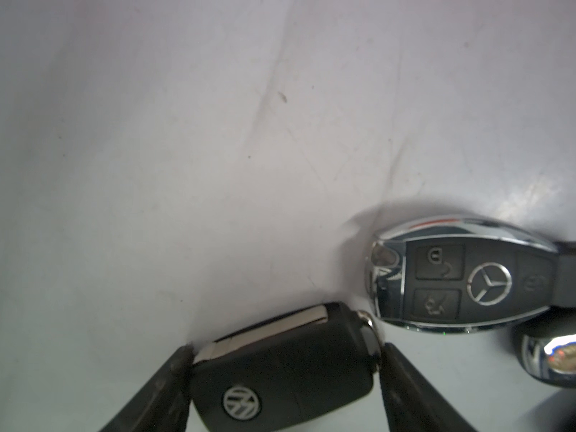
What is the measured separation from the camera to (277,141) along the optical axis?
80 millimetres

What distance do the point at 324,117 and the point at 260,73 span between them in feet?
0.079

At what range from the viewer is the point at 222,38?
0.242 ft

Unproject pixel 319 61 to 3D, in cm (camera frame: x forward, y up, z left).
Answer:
(7.5, 4.5, -1.0)

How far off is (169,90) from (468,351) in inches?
5.56

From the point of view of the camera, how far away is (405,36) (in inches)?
2.94

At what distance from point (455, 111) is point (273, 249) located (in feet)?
0.239

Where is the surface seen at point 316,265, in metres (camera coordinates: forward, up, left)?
(0.089, -0.017, -0.010)

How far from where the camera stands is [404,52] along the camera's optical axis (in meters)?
0.076

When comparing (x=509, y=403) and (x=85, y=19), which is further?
(x=509, y=403)

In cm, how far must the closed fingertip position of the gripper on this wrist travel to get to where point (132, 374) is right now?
6.2

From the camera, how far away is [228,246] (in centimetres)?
8.7

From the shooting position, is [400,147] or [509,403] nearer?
[400,147]

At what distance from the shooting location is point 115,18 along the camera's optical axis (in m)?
0.072

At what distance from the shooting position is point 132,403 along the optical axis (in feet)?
0.214

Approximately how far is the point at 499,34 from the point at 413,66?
0.026 m

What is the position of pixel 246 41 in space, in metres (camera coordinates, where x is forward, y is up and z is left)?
(0.074, 0.050, 0.013)

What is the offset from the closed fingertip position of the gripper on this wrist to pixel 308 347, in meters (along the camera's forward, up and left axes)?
(-0.018, 0.011, -0.010)

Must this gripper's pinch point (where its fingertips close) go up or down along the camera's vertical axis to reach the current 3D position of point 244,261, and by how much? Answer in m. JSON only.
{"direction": "up", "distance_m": 0.035}

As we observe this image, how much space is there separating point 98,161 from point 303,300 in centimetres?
8.6

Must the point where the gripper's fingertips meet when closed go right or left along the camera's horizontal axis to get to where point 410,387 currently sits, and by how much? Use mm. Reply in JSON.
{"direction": "right", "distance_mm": 39}

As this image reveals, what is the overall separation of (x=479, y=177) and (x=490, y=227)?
1.6cm

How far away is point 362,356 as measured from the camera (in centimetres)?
7.9

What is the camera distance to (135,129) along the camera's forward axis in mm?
78
